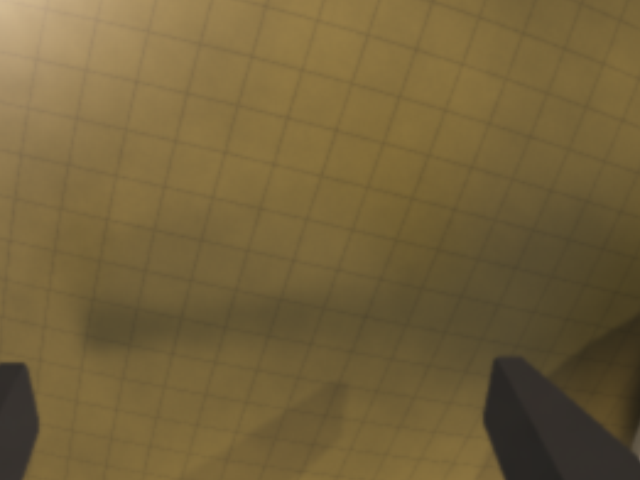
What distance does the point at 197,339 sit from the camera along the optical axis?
0.17 m

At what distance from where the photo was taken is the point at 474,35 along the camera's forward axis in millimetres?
143

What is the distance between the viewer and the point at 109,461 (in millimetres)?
184

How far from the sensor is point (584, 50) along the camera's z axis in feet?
0.48
